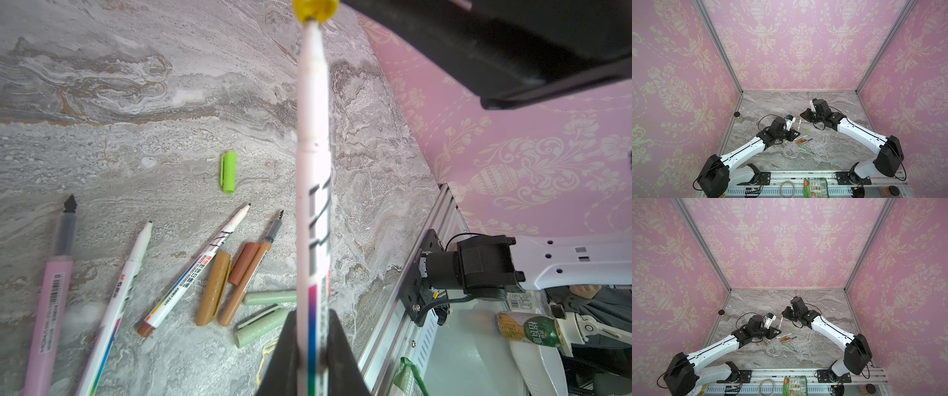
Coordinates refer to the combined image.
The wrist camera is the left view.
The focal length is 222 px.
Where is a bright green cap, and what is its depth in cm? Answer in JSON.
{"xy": [228, 171], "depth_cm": 23.4}
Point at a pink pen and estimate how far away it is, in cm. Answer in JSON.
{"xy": [51, 301], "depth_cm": 14.0}
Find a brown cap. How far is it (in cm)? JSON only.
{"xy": [213, 288], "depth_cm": 19.6}
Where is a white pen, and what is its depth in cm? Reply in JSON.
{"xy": [312, 171], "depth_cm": 6.0}
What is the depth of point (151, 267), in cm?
18.2
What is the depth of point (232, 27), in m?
0.300
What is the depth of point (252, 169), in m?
0.263
